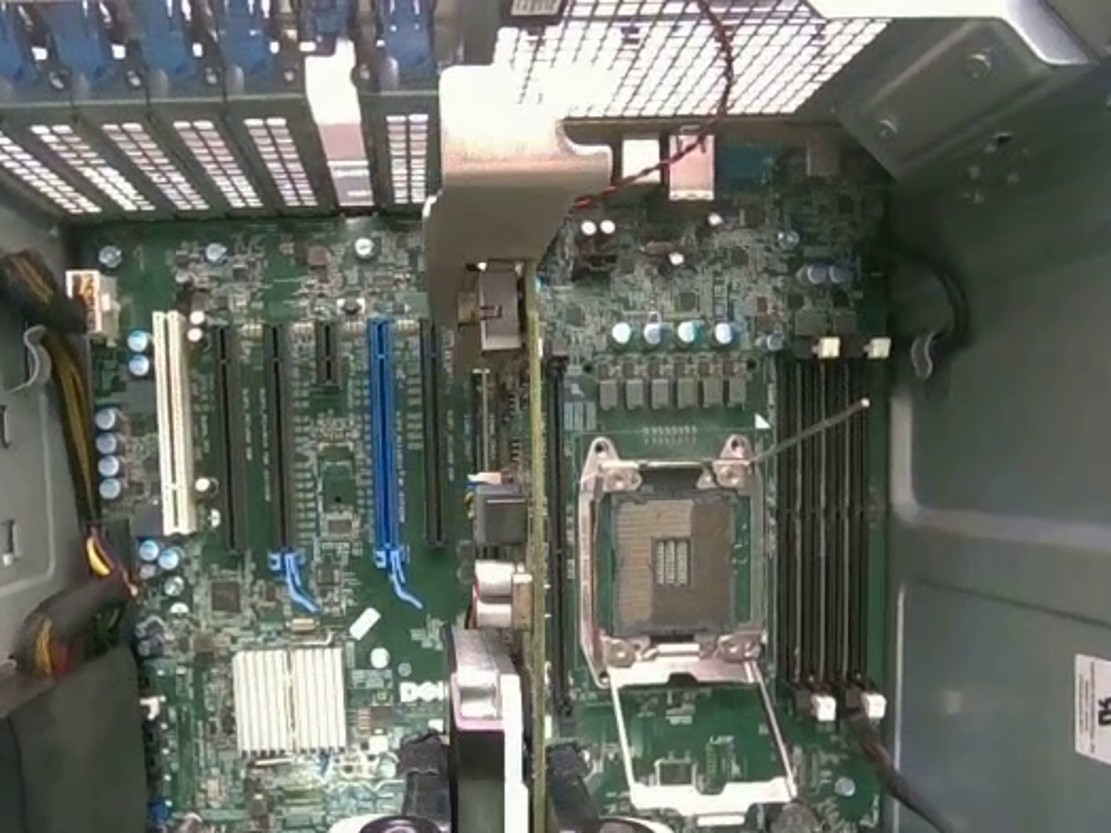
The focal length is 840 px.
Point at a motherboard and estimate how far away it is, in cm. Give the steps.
Location: (314, 465)
Endpoints: (106, 508), (884, 499)
Apparent span = √((884 - 106)² + (508 - 499)²) = 778 px
Actual span ≈ 31.7 cm
Depth = focal length · actual span / apparent span = 840 · 31.7 / 778 = 34.2 cm
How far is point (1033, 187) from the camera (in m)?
0.257
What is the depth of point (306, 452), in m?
0.336
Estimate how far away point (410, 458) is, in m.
0.335
